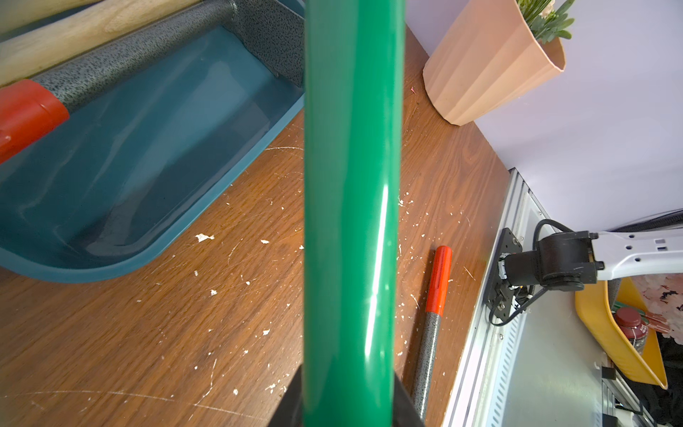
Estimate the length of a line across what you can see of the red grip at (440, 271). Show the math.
Real size ≈ 10.3 cm
Edge pixels: (434, 312), (445, 246)
Size in the image = √((445 - 434)² + (312 - 246)²) = 67 px
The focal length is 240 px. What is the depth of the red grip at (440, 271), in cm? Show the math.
Distance = focal length × real size / size in the image = 240 × 10.3 / 67 = 36.9 cm
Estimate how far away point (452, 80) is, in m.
0.459
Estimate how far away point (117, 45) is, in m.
0.185
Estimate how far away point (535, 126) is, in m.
0.566
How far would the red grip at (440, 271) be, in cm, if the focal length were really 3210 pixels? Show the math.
Distance = focal length × real size / size in the image = 3210 × 10.3 / 67 = 493.5 cm
